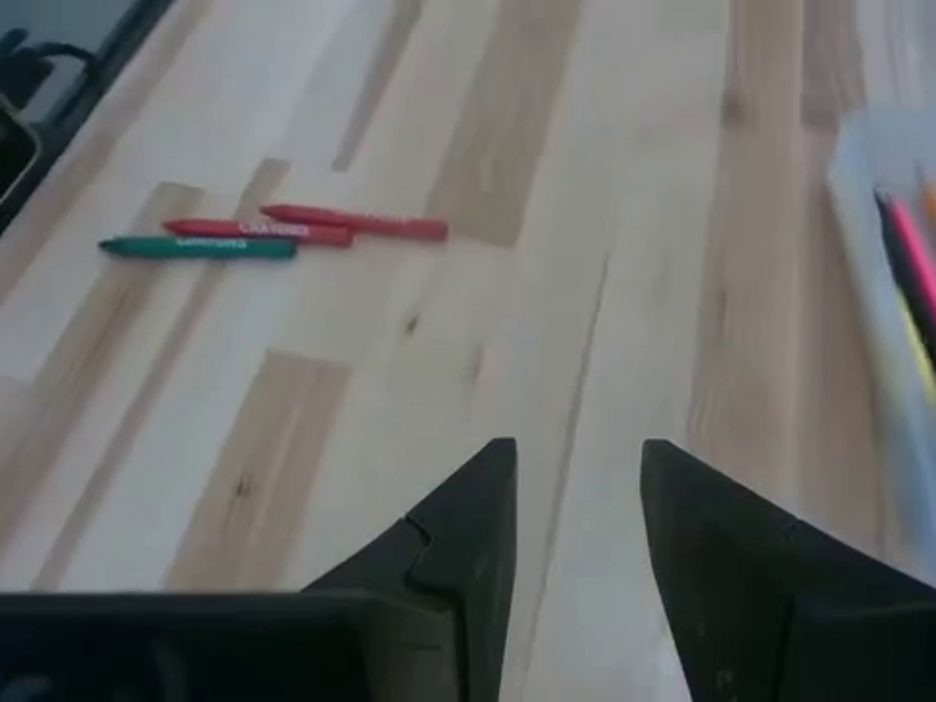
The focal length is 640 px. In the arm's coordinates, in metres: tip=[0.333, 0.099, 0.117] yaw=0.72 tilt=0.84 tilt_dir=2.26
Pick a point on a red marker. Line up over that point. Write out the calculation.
Red marker: pixel (426, 231)
Spot straight below the gripper: (536, 579)
Offset right in the picture ≈ -0.050 m
Offset up in the picture ≈ 0.153 m
Picture right, in the arm's axes = (cos(yaw), sin(yaw)) = (cos(0.72), sin(0.72)) = (0.752, 0.659)
Picture up, in the arm's axes = (-sin(yaw), cos(yaw)) = (-0.659, 0.752)
Move = offset right * picture right + offset up * picture up = -0.050 * (0.752, 0.659) + 0.153 * (-0.659, 0.752) = (-0.138, 0.082) m
Target = tip + move = (0.333, 0.099) + (-0.138, 0.082) = (0.195, 0.181) m
Length of the move = sqrt((-0.138)^2 + 0.082^2) = 0.161 m
Already lined up (within 0.02 m)? 0.161 >= 0.02, so no
